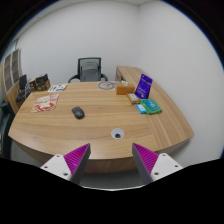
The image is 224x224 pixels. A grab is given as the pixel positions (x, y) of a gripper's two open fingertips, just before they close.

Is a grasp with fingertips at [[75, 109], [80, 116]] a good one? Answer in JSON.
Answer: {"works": false, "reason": "too_narrow"}

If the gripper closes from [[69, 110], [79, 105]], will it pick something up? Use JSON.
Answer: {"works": false, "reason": "slips"}

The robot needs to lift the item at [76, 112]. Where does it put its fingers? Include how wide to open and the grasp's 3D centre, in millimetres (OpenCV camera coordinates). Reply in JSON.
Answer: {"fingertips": [[71, 115], [85, 111]], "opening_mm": 87, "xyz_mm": [-207, 12, 513]}

